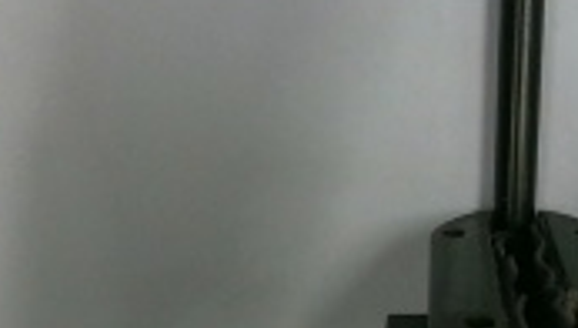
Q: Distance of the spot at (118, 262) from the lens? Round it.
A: ~5 inches
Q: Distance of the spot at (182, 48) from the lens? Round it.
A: ~4 inches
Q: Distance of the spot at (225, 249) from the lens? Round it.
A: ~4 inches
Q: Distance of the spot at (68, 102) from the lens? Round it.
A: ~4 inches
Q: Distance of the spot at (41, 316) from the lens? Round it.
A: ~5 inches
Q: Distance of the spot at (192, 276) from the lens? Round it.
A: ~4 inches
